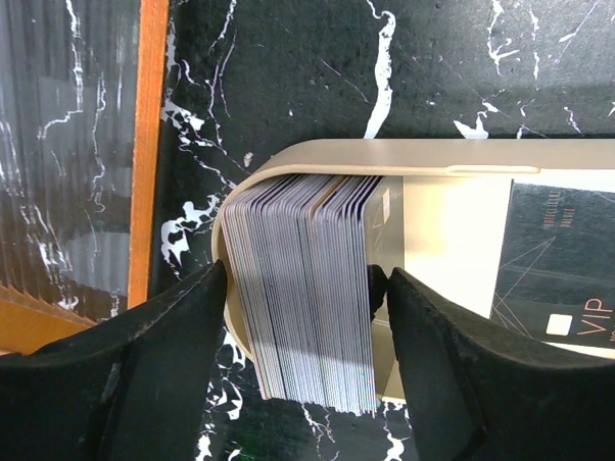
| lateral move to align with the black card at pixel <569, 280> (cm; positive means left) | -10.8 |
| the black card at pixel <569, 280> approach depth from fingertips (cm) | 0.5 |
